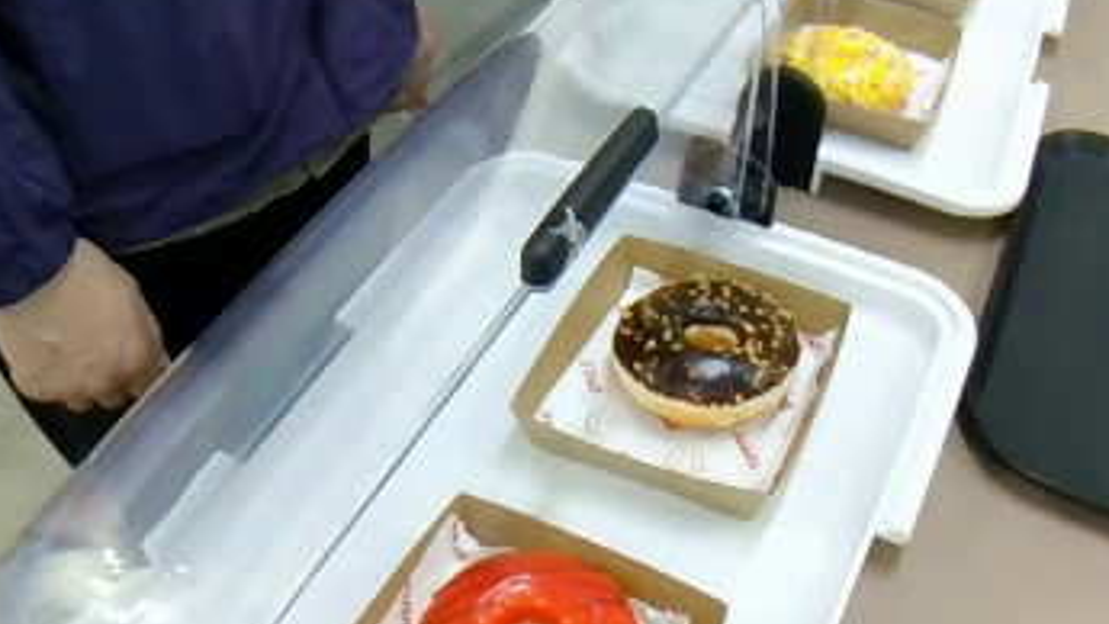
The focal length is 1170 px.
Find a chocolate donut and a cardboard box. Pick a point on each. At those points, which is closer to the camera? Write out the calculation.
Chocolate donut: pixel (702, 348), depth ~ 56.2 cm
Cardboard box: pixel (496, 525), depth ~ 50.6 cm
Comparison: 50.6 < 56.2
Closer to the camera: cardboard box
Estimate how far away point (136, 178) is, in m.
0.69
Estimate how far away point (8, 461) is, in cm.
180.4
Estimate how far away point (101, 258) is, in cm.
67.8
